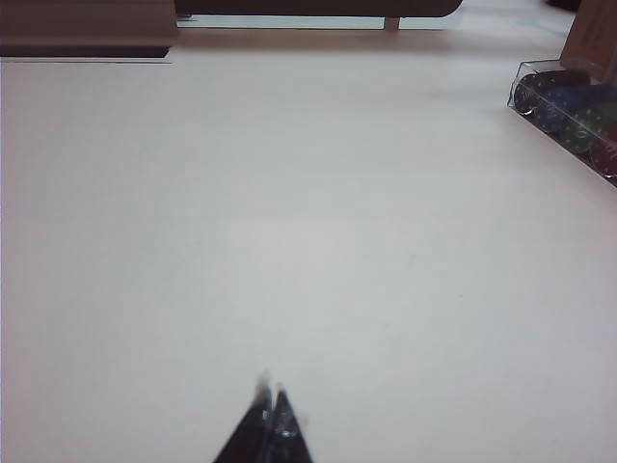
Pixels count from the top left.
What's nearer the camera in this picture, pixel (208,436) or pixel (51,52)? pixel (208,436)
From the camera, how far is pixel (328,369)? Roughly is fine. approximately 228 mm
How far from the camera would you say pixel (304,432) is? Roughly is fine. approximately 202 mm
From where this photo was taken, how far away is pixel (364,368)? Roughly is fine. approximately 228 mm
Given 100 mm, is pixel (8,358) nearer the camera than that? no
